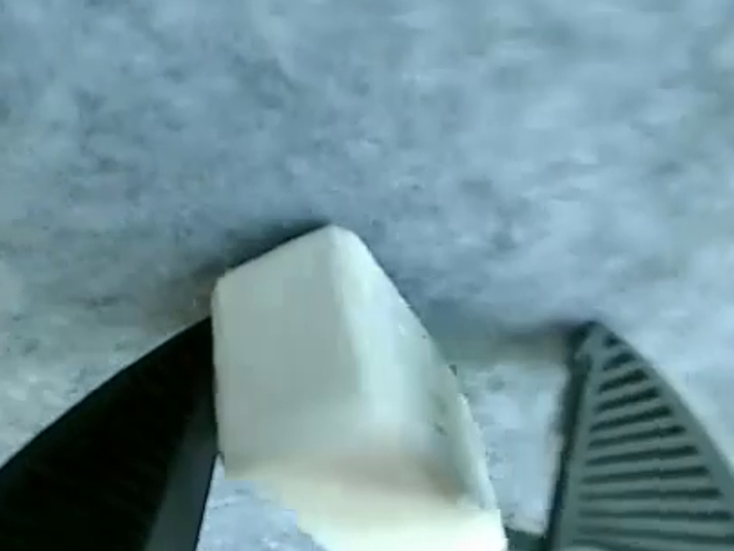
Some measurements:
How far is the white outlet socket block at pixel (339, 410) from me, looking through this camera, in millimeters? 91
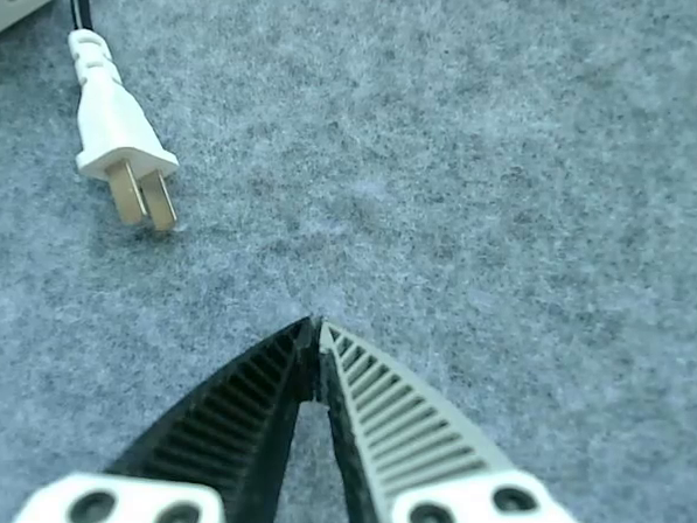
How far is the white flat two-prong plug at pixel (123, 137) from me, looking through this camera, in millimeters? 118
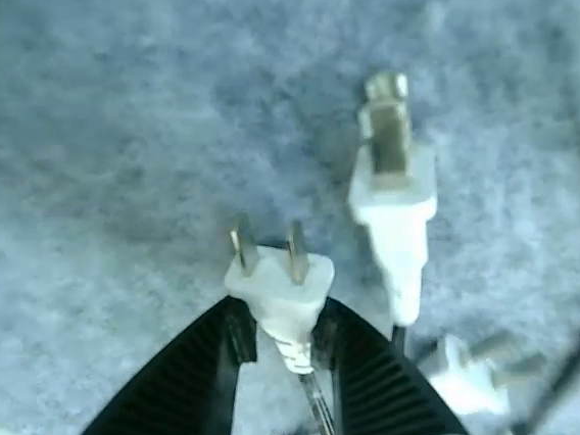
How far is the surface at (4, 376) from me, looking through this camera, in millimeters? 191
